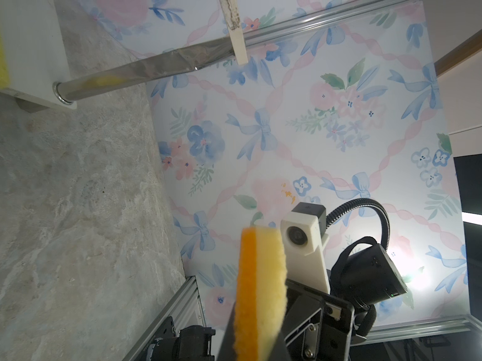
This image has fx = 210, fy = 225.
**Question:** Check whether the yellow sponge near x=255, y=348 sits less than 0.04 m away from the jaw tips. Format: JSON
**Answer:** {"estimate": true}

